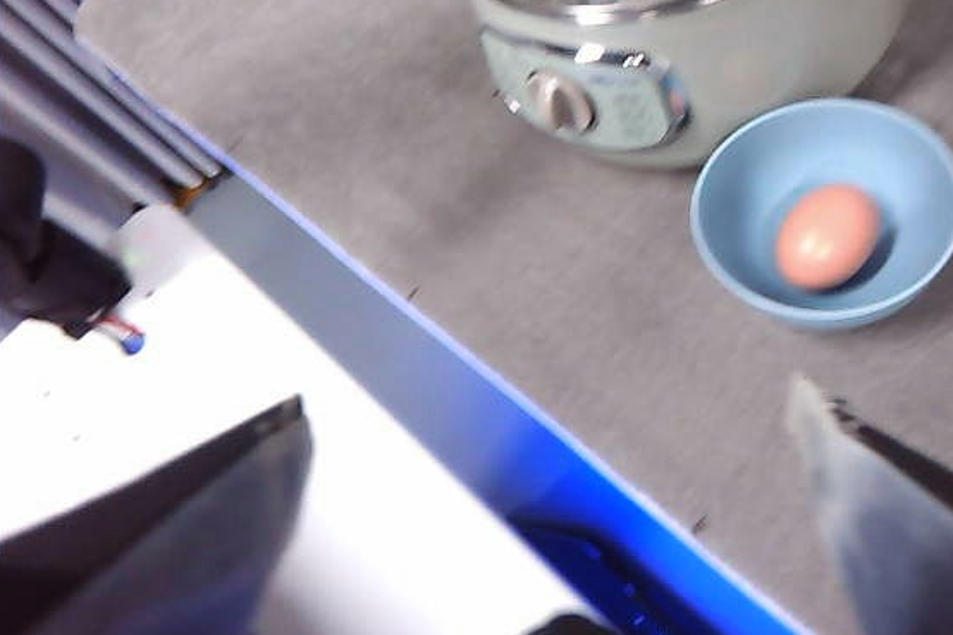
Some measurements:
Prompt: How far would my fingertips travel in a straight line to get to the egg seen at column 830, row 234?
Response: 0.272 metres.

